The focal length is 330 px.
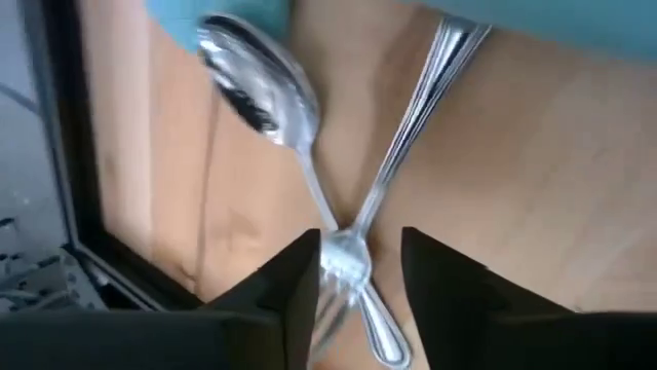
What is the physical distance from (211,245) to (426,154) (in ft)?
0.474

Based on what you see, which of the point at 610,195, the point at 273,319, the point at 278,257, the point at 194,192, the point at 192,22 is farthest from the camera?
the point at 194,192

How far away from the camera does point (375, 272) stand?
156 mm

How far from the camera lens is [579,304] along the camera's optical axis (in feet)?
0.394

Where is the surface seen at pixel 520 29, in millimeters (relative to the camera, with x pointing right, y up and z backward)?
(57, 48, -99)

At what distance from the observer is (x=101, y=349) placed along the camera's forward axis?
3.5cm

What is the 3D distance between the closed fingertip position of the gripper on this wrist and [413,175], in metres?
0.039

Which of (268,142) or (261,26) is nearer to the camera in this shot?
(261,26)

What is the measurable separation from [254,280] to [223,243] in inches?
5.52

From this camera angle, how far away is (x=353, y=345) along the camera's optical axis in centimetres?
18.1

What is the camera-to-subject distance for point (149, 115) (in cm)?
18.9

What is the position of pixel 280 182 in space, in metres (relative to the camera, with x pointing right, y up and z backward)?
(-0.025, 0.003, -0.163)

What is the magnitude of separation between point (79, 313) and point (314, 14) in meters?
0.122

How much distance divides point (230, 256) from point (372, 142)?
119 mm

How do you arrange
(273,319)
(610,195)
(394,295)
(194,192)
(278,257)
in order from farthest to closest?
(194,192) → (394,295) → (610,195) → (278,257) → (273,319)

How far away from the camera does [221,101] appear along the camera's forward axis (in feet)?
0.531

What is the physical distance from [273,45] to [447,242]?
3.96 inches

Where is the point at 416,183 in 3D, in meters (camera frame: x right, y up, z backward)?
(0.034, 0.002, -0.131)

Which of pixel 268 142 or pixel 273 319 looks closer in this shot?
pixel 273 319

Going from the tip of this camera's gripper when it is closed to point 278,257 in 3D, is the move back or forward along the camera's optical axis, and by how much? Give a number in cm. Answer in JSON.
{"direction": "back", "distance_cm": 2.7}

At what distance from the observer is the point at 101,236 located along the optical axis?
260mm

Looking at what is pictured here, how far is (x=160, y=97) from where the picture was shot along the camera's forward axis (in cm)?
18.0

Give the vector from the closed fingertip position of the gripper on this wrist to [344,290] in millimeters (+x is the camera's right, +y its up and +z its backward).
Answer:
(-4, -31, -54)

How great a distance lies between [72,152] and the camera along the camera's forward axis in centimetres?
21.9

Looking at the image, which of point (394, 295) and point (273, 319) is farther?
point (394, 295)

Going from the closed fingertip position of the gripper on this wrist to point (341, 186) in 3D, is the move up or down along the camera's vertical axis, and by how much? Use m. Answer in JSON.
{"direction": "up", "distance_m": 0.020}

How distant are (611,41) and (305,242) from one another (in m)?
0.101
